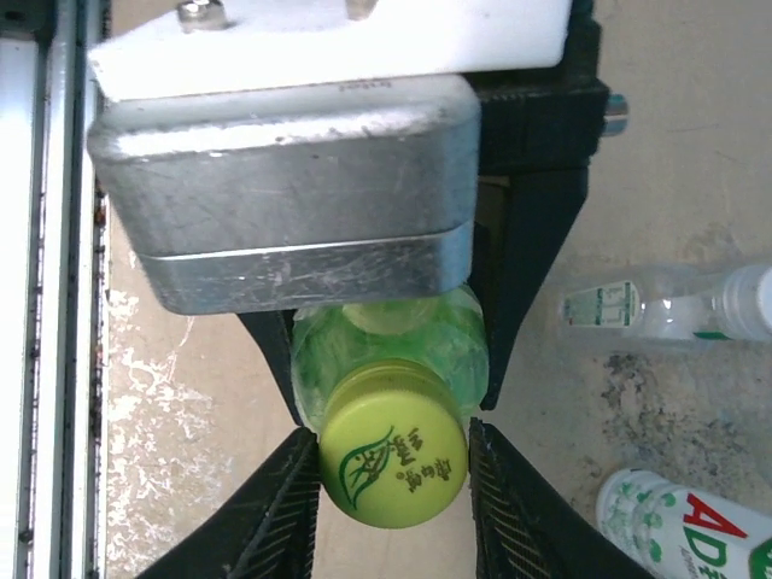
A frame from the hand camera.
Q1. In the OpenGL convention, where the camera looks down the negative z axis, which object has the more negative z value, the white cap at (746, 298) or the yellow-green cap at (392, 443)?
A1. the white cap

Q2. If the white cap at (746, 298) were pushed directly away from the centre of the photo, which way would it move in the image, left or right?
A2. right

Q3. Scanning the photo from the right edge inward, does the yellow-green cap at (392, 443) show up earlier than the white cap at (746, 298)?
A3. no

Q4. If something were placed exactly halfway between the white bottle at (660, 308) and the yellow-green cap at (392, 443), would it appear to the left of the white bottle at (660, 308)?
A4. yes

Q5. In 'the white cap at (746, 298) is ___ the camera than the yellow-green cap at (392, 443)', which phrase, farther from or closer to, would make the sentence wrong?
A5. closer to

